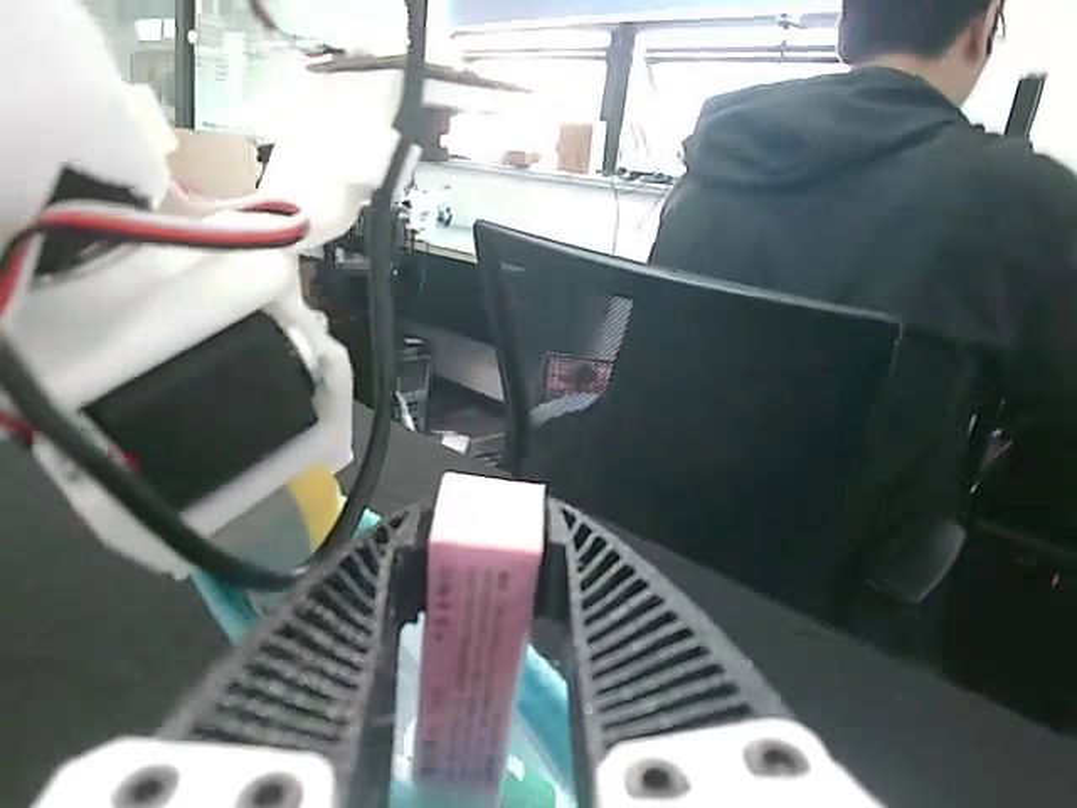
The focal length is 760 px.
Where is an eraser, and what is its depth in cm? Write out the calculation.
Position in the image: (480, 628)
Endpoints: (423, 629), (526, 645)
Span in the image = sqrt((526 - 423)**2 + (645 - 629)**2) = 104 px
Actual span ~ 1.8 cm
Distance from the camera = focal length * actual span / span in the image = 760 * 1.8 / 104 = 13.2 cm
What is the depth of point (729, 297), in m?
0.687
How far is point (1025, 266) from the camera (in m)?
0.665
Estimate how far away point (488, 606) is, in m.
0.126
